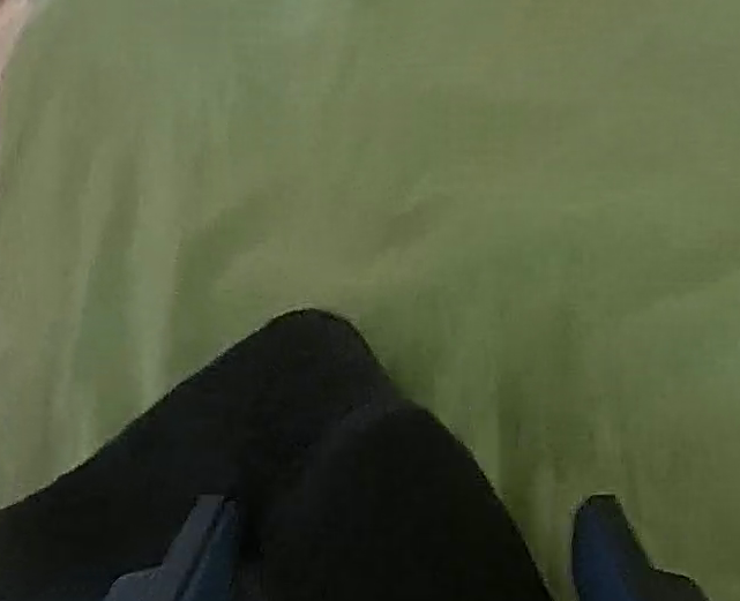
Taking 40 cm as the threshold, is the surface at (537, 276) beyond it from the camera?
no
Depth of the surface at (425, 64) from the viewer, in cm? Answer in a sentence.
The surface at (425, 64) is at a depth of 20.7 cm.
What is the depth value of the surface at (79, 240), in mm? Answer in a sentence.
The distance between the lens and the surface at (79, 240) is 244 mm.
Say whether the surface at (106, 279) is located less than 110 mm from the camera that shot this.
no
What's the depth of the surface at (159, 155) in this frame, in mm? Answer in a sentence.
Looking through the camera, the surface at (159, 155) is about 239 mm away.
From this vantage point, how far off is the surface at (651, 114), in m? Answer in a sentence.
The camera is separated from the surface at (651, 114) by 0.168 m.
